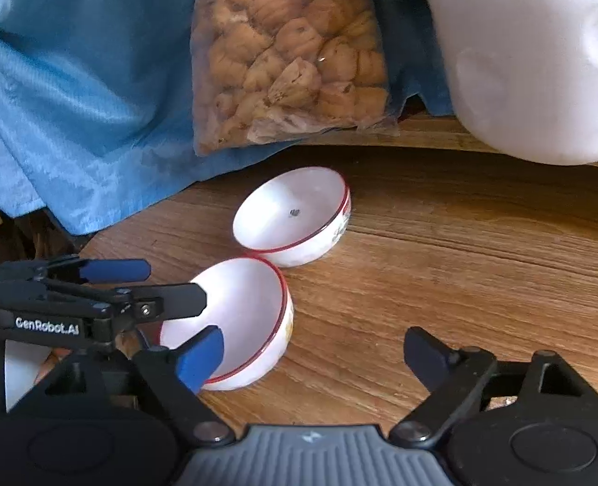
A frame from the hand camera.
How far would I have to move to get from point column 287, row 312 to point column 442, row 462 in a straight line, in m? Format: JSON
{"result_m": 0.138}
Is point column 380, row 81 at less than 0.31 m from the camera? Format: JSON
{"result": true}
Assess if point column 273, row 186 is at a larger distance from the camera than point column 581, row 280. Format: JSON
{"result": true}
Figure out whether point column 374, row 401 or point column 453, row 388 is nearer the camera. Format: JSON
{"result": "point column 453, row 388"}
farther from camera: point column 287, row 312 than point column 442, row 462? Format: JSON
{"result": true}
